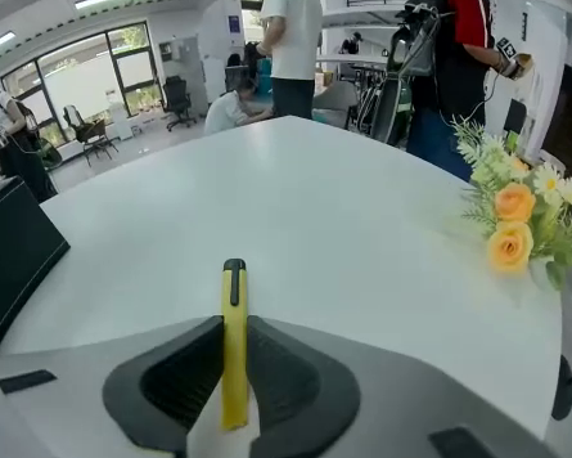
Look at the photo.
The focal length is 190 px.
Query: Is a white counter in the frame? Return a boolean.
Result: True
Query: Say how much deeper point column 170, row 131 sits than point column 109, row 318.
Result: About 302.1 cm
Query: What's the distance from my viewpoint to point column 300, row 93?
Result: About 110.3 cm
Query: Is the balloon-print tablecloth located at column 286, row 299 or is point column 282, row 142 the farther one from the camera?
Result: No balloon-print tablecloth in view
